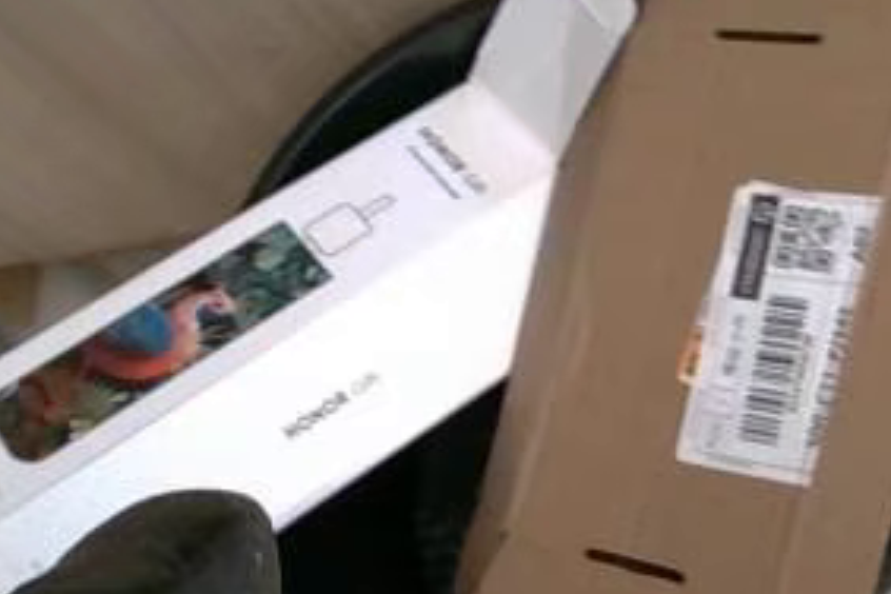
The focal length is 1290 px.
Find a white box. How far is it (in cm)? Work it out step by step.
Pixel: (399, 248)
Opposite edges: (210, 235), (379, 460)
Apparent size = sqrt((379 - 210)^2 + (460 - 235)^2) = 281 px
Real size: about 11.1 cm
Depth = focal length * real size / apparent size = 1290 * 11.1 / 281 = 51.0 cm
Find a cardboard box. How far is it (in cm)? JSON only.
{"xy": [693, 481], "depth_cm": 39.9}
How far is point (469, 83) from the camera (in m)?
0.52
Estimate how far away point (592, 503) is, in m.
0.41
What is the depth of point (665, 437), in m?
0.40
